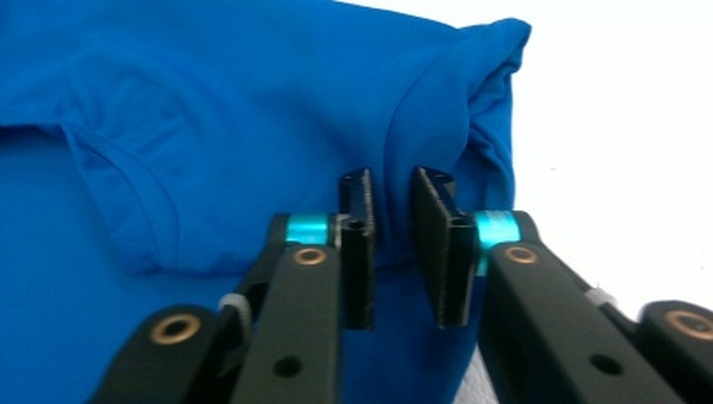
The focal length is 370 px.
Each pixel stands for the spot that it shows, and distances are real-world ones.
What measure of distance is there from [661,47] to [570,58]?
0.103 ft

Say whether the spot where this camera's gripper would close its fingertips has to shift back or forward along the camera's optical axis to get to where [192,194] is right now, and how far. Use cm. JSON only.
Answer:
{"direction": "forward", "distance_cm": 1.9}

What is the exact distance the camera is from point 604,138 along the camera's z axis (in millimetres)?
122

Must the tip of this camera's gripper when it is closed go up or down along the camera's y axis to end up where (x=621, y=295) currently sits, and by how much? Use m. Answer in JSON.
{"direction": "down", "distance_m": 0.019}

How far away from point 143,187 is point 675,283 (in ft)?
0.558

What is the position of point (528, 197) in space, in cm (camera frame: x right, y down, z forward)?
(5.5, -0.1, 11.5)

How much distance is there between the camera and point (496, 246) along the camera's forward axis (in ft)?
0.240

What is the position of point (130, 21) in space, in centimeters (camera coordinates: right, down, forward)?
(-11.7, -9.4, 18.8)

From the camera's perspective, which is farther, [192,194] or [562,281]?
[192,194]

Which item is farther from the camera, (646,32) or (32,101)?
(32,101)

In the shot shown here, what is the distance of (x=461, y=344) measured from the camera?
0.298 ft

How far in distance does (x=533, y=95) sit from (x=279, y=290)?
119 mm

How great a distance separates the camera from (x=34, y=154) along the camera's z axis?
0.165 meters

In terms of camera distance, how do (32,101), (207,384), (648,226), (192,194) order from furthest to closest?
1. (32,101)
2. (192,194)
3. (648,226)
4. (207,384)

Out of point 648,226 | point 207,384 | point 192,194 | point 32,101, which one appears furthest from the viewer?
point 32,101

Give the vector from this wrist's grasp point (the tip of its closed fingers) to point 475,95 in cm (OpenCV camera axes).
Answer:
(3.0, -4.1, 0.5)

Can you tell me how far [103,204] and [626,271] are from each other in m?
0.172

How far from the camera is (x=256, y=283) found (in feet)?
0.228

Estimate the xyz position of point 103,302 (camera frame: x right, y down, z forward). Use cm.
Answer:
(-8.7, 3.5, 12.5)

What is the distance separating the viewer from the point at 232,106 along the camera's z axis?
0.496ft

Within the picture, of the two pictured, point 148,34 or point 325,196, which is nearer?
point 325,196

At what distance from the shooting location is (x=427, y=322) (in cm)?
9.7

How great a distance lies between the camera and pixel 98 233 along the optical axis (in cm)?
14.1

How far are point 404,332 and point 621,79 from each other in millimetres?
120

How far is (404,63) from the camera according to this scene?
0.438ft

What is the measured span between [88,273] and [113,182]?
0.034 metres

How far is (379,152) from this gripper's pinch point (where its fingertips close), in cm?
2.3
